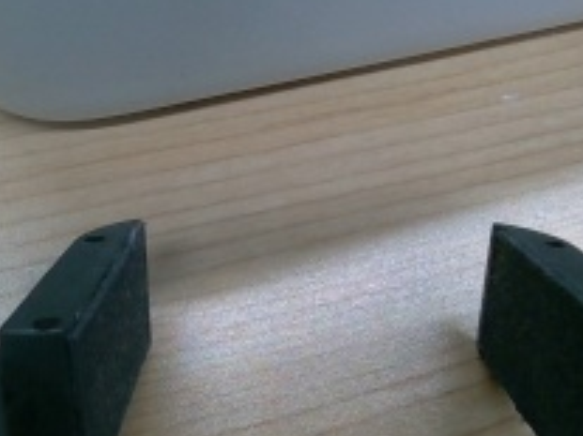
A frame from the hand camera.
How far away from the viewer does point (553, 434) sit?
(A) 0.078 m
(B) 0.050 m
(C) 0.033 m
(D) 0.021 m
A
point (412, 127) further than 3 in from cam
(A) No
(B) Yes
B
